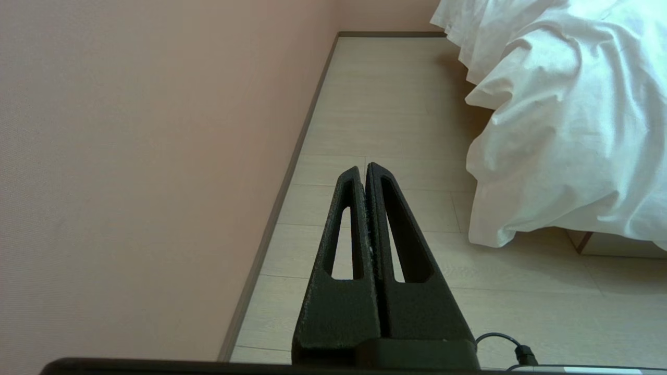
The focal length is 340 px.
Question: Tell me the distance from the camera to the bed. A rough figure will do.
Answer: Somewhere near 63 centimetres.

